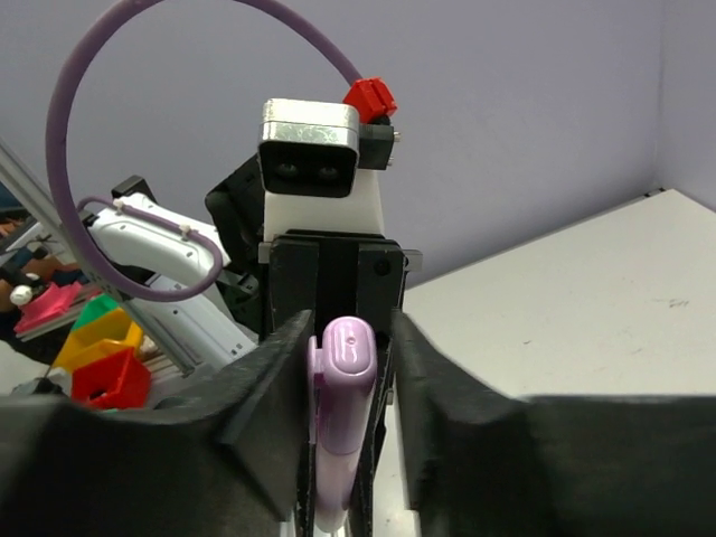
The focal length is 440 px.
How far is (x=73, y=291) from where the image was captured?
45.24 inches

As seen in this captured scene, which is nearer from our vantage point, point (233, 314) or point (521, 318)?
point (233, 314)

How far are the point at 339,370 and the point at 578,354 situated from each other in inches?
23.79

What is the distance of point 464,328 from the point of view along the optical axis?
73.5 centimetres

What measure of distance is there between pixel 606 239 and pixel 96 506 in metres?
0.86

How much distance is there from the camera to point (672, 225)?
744 mm

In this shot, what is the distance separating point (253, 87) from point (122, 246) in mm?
335

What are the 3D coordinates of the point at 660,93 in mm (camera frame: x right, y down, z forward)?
(519, -305, 769)

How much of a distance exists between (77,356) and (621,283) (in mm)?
1013

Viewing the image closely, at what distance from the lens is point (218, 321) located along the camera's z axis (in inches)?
21.38

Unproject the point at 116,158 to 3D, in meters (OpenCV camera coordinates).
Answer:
(-0.376, -0.162, 0.655)

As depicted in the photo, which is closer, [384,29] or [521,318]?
[384,29]

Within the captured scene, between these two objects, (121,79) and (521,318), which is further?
(521,318)

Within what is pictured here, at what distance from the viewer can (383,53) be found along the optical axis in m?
0.65

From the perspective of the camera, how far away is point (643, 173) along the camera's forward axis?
0.86 metres

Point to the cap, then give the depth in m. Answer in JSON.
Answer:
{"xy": [345, 392], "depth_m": 0.113}

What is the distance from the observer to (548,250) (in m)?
0.81

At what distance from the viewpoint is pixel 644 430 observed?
0.03m
